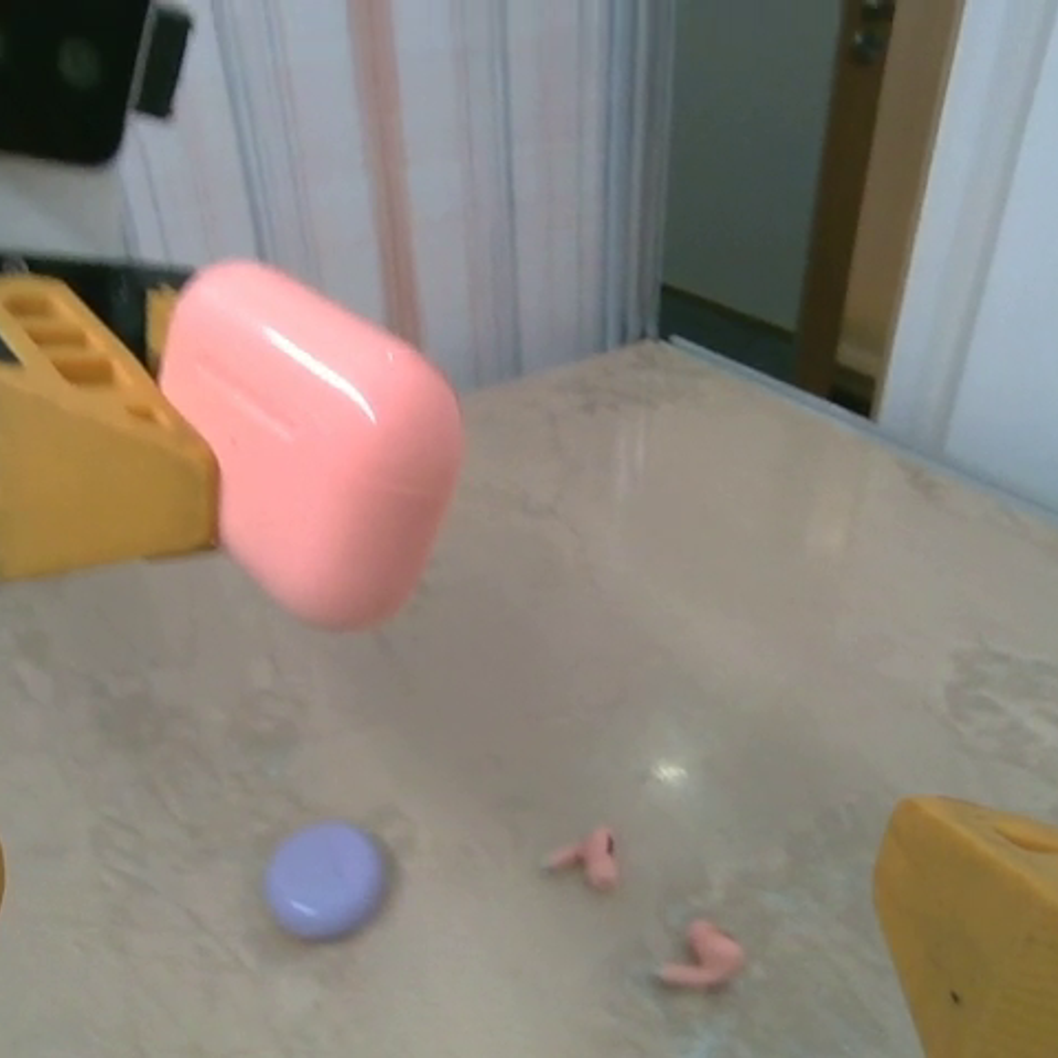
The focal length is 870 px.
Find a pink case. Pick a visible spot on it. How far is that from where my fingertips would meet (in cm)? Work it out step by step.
Where the fingertips would meet: pixel (446, 854), depth ≈ 9.4 cm
Pink case: pixel (314, 441), depth ≈ 11.4 cm
Ahead = object depth − fingertip depth = 11.4 − 9.4 = 2.0 cm
Right of the fingertips ≈ -1.7 cm
Down from the fingertips ≈ -4.7 cm
Distance = √(ahead² + right² + down²) = √(2.0² + (-1.7)² + (-4.7)²) = 5.4 cm
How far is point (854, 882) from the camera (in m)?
0.349
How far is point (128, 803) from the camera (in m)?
0.418
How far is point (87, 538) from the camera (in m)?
0.132
